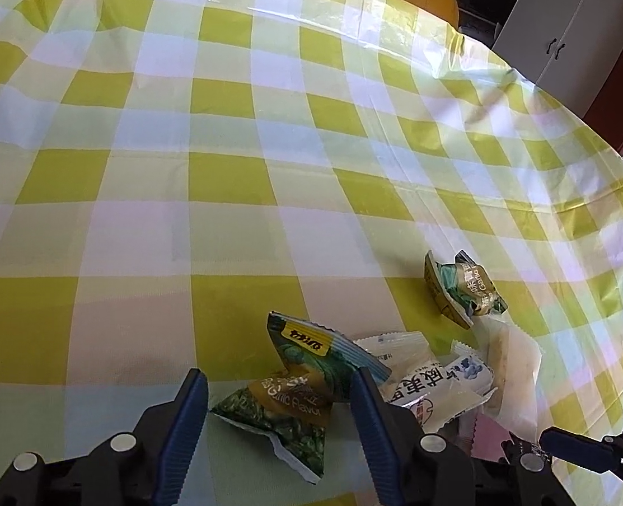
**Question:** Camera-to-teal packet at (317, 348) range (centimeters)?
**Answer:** 12.6

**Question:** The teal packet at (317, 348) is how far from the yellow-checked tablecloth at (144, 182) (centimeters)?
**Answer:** 15.0

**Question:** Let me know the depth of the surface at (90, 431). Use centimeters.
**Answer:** 9.8

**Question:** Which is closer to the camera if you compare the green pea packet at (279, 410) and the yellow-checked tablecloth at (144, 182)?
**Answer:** green pea packet

